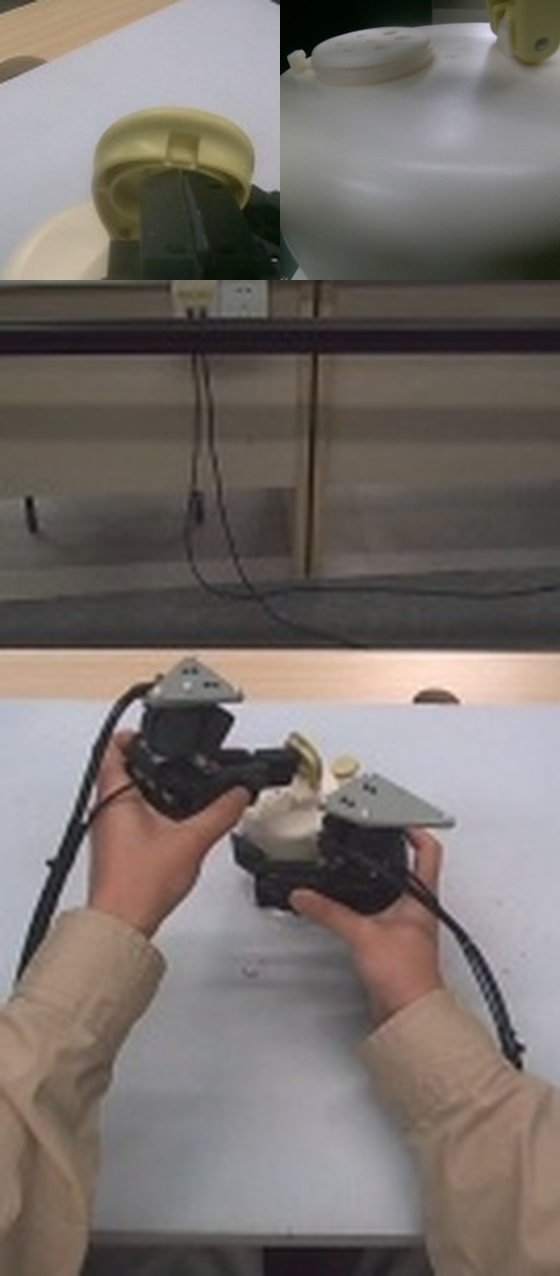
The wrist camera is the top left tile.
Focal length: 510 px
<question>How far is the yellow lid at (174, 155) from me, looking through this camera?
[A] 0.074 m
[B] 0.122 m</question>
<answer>[B] 0.122 m</answer>
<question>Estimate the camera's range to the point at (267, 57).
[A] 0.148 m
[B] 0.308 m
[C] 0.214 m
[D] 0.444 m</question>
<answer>[D] 0.444 m</answer>
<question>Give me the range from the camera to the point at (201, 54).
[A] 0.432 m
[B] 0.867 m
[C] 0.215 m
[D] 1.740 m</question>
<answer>[A] 0.432 m</answer>
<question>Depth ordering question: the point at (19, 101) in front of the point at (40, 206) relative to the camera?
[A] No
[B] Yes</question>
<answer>[A] No</answer>
